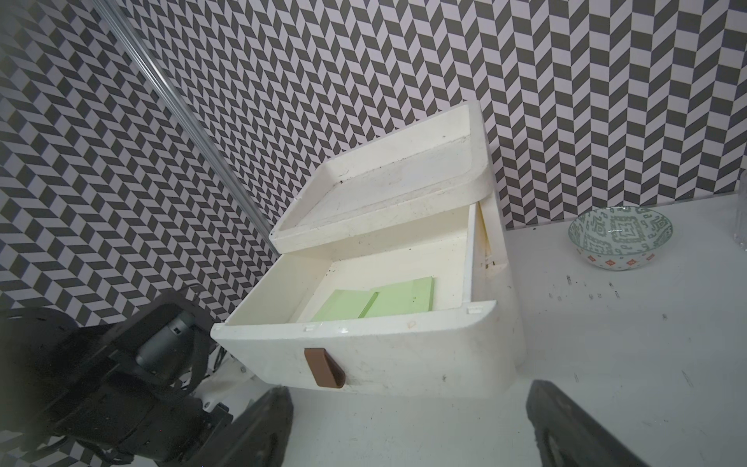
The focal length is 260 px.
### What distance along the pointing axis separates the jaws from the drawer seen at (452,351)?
Roughly 5.2 cm

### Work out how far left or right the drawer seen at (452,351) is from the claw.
3.4 cm to the right

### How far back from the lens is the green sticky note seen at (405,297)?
Roughly 26.9 cm

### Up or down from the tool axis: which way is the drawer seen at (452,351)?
Down

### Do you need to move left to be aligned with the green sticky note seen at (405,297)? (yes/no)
No

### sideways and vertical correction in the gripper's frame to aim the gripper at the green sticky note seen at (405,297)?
1.3 cm to the right and 8.0 cm down

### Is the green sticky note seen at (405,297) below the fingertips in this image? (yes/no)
No

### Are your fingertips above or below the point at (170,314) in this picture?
Below

